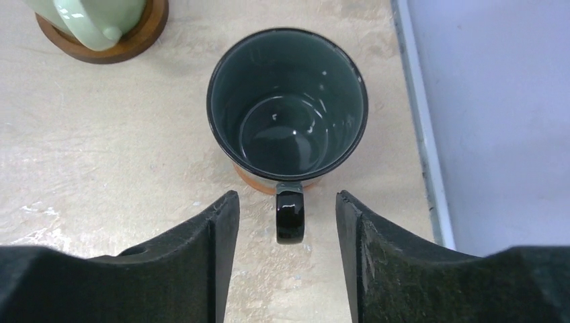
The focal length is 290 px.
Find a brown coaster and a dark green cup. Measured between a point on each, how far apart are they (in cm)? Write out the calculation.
Brown coaster: at (135, 42), depth: about 25.1 cm
Dark green cup: at (288, 100), depth: about 24.4 cm
Gap across the image: about 14.3 cm
Depth gap = 25.1 - 24.4 = 0.7 cm
Straight-line distance = sqrt(gap across the image^2 + depth gap^2) = sqrt(14.3^2 + 0.7^2) = 14.3 cm
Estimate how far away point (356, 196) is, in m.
0.251
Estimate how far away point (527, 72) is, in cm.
20.5
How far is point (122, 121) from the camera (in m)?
0.248
